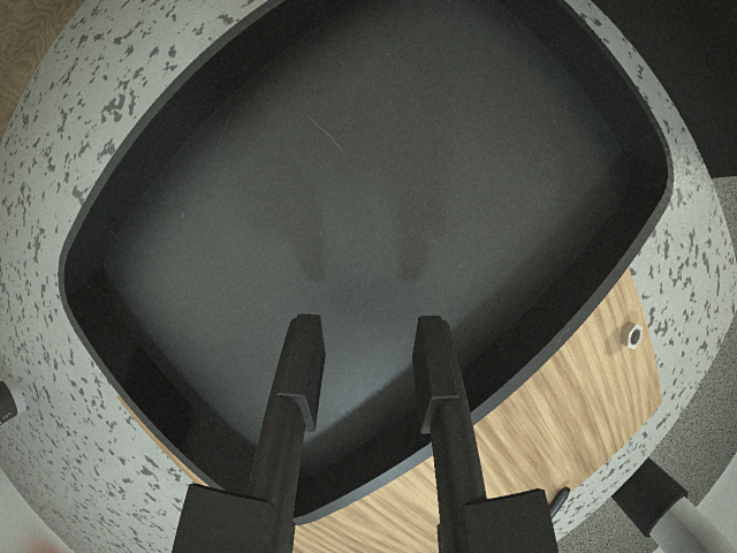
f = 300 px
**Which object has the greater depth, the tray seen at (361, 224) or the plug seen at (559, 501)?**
The plug

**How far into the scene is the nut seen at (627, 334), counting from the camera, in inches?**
5.6 inches

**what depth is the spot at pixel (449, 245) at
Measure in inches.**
5.5 inches

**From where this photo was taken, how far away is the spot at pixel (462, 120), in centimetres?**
13.1 centimetres

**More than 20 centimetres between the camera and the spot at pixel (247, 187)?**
Nope

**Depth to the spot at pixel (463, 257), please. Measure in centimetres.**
14.0 centimetres

